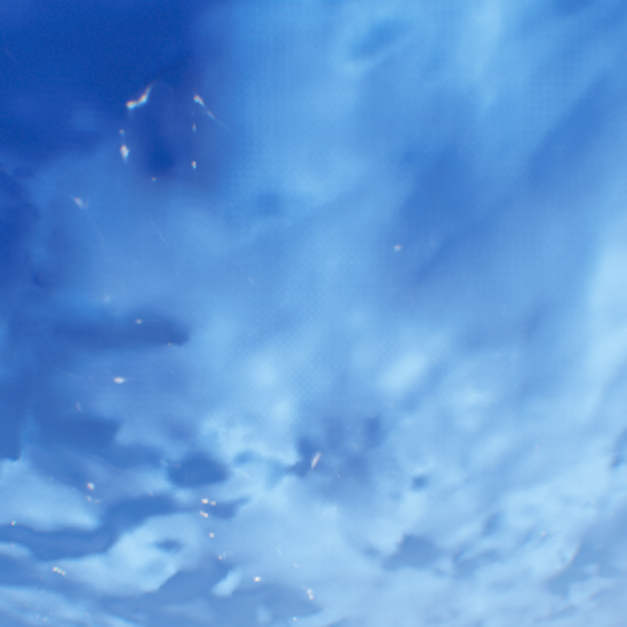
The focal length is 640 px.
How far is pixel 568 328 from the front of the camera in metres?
11.2

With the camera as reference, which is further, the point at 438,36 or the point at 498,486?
the point at 498,486

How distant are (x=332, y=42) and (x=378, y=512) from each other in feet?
31.4

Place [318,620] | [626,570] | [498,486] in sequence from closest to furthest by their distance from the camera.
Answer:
[498,486] → [318,620] → [626,570]

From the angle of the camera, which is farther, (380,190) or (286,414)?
(286,414)

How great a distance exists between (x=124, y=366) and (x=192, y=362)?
101 cm

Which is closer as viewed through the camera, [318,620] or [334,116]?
[334,116]

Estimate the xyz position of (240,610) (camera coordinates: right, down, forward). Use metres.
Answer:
(-1.83, 7.45, 15.02)

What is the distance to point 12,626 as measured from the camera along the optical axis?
518 inches

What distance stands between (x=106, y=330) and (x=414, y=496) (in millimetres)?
7758

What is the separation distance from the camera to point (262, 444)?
11.2 metres

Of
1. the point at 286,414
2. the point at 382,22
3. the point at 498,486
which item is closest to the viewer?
the point at 382,22

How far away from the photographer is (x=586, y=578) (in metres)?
18.4

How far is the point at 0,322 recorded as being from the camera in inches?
330

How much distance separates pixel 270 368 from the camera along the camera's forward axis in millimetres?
10090

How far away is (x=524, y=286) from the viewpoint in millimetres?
10293

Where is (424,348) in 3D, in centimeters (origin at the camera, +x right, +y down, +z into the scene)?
(179, 64, 1064)

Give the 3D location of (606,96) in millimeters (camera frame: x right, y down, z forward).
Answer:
(3567, -2577, 8591)

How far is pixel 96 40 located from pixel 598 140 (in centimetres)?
628

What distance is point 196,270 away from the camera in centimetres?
865

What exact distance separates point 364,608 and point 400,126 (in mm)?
13172

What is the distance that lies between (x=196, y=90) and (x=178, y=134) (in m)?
0.52

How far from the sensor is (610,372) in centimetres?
1223
